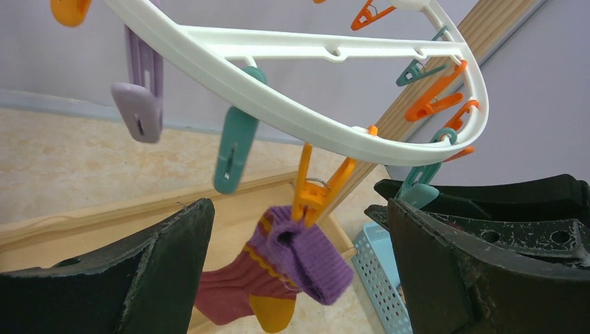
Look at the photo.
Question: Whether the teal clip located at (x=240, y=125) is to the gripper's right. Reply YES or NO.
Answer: NO.

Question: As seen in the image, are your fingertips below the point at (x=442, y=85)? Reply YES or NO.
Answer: YES.

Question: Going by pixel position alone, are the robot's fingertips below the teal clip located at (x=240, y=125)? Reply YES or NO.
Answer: YES.

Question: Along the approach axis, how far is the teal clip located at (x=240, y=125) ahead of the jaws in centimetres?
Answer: 1.1

